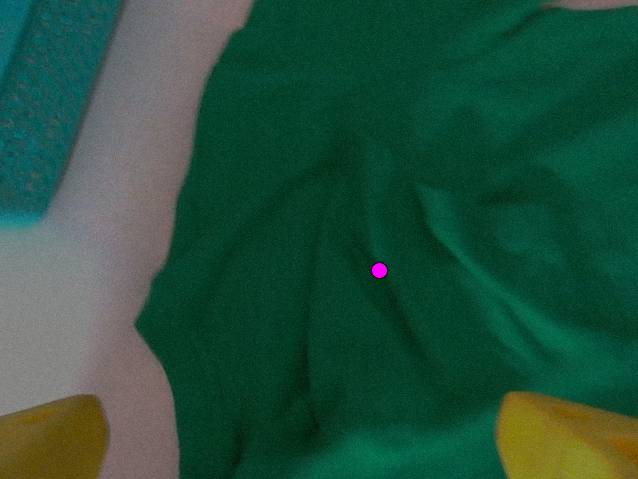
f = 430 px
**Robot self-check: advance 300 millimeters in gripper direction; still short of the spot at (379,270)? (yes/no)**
No.

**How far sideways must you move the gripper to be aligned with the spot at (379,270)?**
Looks like 44 millimeters to the right.

